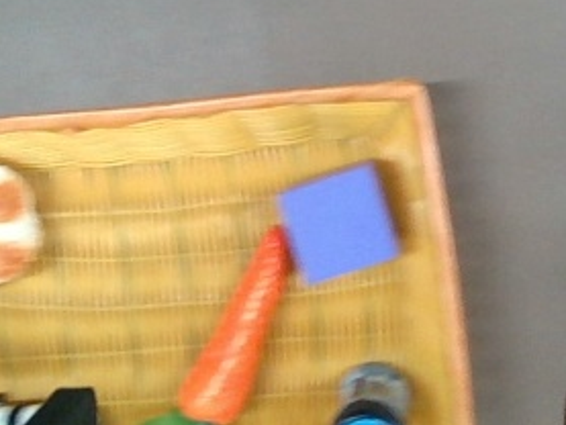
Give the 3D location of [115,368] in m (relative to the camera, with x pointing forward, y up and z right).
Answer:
(0.605, -0.112, -0.119)

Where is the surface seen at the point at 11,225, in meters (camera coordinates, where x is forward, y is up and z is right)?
(0.559, -0.008, -0.180)

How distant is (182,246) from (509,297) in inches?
9.25

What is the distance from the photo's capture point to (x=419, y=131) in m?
0.484

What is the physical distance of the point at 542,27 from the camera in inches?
20.48

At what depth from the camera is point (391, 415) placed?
49.1 centimetres

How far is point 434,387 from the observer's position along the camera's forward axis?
1.738 feet

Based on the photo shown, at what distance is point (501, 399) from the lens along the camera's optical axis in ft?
1.843

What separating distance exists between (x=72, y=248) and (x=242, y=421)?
6.89 inches

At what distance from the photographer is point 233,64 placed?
56.1 centimetres

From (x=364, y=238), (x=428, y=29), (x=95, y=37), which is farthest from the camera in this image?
(x=95, y=37)

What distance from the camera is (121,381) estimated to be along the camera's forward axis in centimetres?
60.5

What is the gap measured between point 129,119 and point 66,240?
0.417 ft

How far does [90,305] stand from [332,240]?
203mm

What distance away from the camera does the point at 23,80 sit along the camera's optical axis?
0.590m

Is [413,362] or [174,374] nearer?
[413,362]

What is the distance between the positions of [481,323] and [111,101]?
1.009 ft

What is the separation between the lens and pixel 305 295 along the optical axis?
0.570 meters

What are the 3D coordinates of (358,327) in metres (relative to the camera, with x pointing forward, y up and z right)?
(0.567, -0.081, 0.054)

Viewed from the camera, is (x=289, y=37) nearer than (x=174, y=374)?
Yes

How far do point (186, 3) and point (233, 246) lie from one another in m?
0.175

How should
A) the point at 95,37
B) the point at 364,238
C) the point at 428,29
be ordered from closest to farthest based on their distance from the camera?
the point at 364,238 → the point at 428,29 → the point at 95,37

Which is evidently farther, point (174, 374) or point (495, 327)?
point (174, 374)
